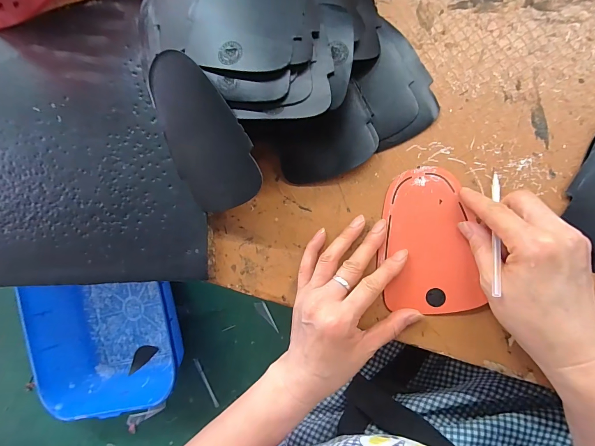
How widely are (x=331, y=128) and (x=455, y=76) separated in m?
0.124

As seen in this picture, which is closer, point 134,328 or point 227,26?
point 227,26

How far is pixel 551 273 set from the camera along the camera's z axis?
0.198 meters

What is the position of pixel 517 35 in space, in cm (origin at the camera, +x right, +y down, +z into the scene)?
(19.8, -16.7, 28.4)

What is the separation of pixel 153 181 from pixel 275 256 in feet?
0.493

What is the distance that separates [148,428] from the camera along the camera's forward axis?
1.182 meters

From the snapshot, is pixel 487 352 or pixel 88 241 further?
pixel 88 241

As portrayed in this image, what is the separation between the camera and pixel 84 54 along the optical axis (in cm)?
40.8

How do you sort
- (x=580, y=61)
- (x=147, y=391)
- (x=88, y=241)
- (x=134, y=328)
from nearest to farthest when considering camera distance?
(x=580, y=61) → (x=88, y=241) → (x=147, y=391) → (x=134, y=328)

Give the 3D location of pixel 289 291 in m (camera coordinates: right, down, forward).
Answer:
(-0.007, 0.071, 0.332)

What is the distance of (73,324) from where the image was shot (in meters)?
1.221

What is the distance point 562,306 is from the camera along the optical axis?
0.198 meters

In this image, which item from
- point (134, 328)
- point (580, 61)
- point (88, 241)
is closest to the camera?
point (580, 61)

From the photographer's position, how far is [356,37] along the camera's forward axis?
0.300 meters

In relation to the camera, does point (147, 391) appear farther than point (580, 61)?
Yes

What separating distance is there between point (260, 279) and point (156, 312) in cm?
99.2

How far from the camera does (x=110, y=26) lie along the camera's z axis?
1.280 ft

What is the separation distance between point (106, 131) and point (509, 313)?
0.425m

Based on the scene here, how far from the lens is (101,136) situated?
38.2cm

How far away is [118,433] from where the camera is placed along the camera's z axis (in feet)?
3.906

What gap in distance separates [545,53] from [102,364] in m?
1.454

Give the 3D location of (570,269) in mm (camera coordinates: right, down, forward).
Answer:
(183, 31, 199)

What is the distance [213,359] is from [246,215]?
934 mm
